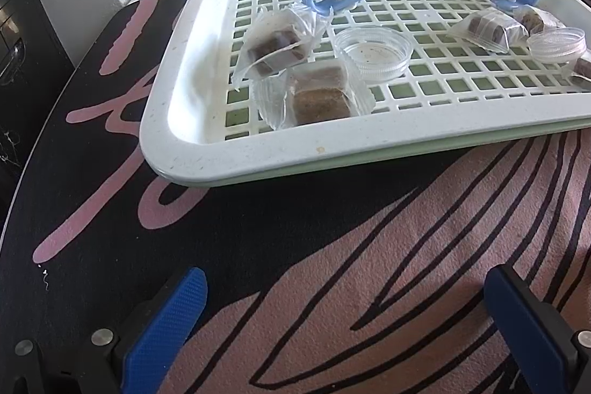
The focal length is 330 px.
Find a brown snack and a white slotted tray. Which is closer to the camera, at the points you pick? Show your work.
Brown snack: at (324, 103), depth ≈ 12.5 cm
White slotted tray: at (211, 113), depth ≈ 14.7 cm
Depths: 12.5 < 14.7
Answer: brown snack
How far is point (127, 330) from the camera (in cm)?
6.7
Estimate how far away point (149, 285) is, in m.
0.109
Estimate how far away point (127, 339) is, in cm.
6.3
